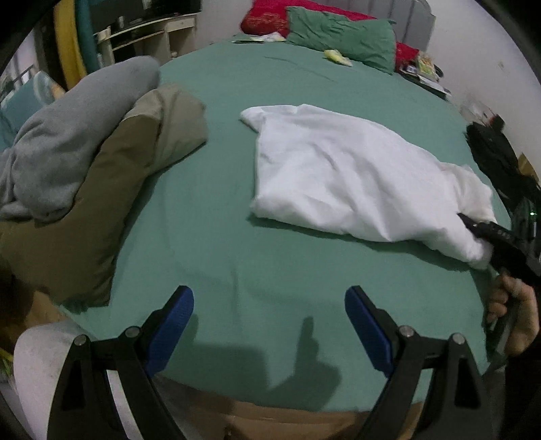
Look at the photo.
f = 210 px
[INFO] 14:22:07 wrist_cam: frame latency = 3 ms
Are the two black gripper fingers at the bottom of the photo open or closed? The gripper is open.
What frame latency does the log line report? The log reports a frame latency of 3 ms.
the spot at (175, 315) vs the spot at (266, 191), which is further away The spot at (266, 191)
What's the distance from my viewpoint to the bed located at (271, 271), in metres? 0.179 m
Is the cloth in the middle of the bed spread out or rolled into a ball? Spread out
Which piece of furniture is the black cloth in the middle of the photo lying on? The cloth in the middle is white, not black, and it is lying on a bed.
